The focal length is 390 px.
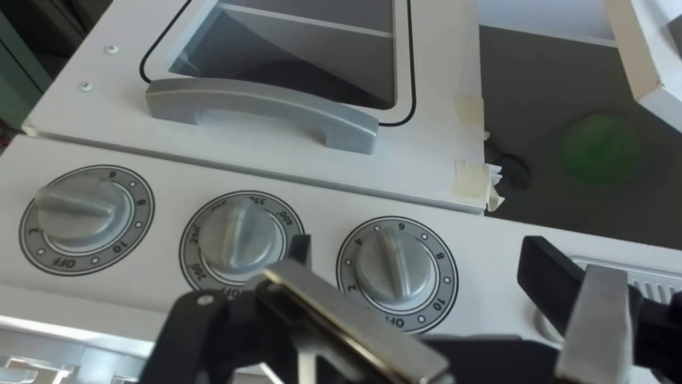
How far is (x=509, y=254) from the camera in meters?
0.196

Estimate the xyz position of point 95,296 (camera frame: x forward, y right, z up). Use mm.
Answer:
(169, -107, -44)

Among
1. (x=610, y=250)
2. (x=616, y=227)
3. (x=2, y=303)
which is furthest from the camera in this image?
(x=616, y=227)

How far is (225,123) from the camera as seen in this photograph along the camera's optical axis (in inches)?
8.67

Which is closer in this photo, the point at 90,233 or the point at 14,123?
the point at 90,233

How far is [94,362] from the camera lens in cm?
21.6

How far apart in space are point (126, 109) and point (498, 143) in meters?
0.348

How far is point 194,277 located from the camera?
0.176 m

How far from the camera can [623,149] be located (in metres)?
0.346

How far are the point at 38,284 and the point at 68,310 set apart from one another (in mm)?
22

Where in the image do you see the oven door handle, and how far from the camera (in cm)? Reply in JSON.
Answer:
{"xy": [260, 106], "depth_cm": 19.9}

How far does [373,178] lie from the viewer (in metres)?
0.210

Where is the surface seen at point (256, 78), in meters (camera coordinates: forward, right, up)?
(0.308, -0.069, 0.091)

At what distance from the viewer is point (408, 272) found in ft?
0.578

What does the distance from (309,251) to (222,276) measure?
0.188 feet

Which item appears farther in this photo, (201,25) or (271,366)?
(201,25)

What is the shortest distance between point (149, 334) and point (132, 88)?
0.468ft

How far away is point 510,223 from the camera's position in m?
0.205
